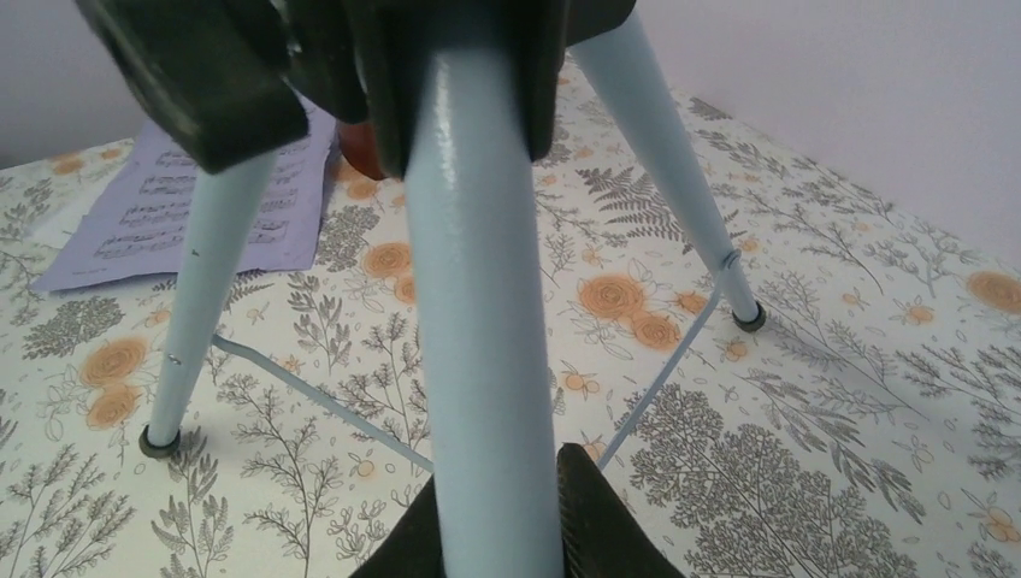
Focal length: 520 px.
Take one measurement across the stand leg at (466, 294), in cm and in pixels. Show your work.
Real size ≈ 1.5 cm
Opposite edges: (417, 299), (539, 287)
Size in pixels = √((539 − 417)² + (299 − 287)²) = 123 px
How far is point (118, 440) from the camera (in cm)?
30.1
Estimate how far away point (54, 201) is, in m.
0.485
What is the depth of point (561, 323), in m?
0.349
